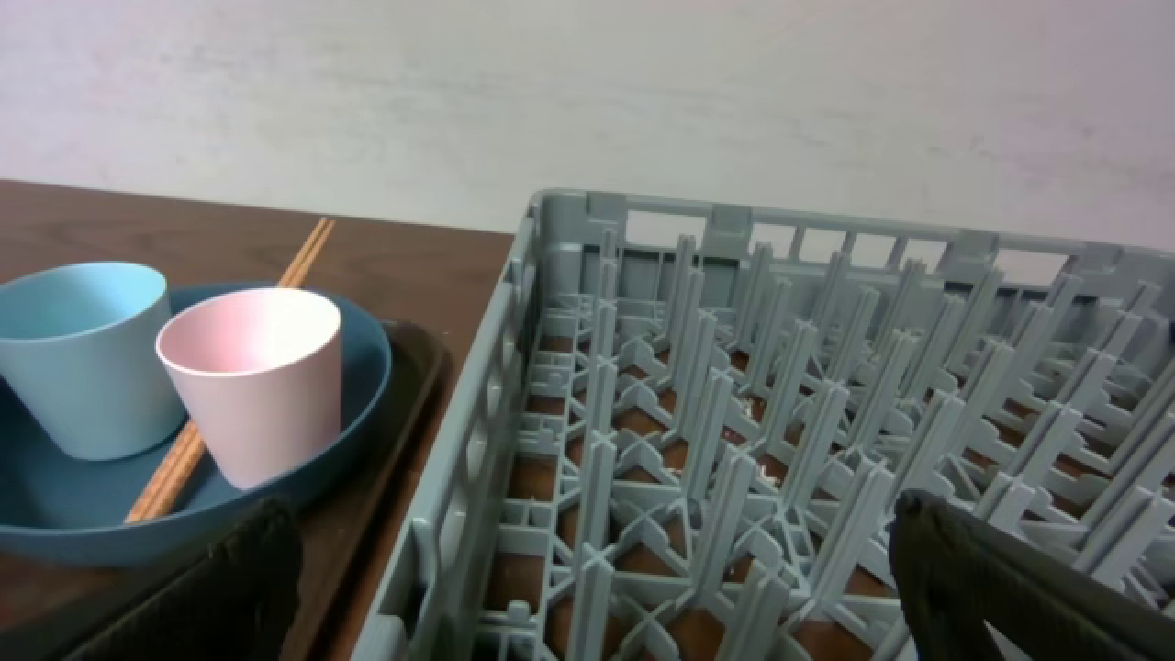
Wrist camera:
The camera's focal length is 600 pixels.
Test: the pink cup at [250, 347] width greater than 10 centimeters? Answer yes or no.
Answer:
no
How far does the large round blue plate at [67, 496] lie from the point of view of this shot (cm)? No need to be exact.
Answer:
29 centimeters
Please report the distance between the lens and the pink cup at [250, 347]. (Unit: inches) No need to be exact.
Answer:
12 inches
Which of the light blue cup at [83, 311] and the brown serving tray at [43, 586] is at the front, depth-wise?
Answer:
the brown serving tray
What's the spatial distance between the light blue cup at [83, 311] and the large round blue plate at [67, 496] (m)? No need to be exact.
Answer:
0.09 meters
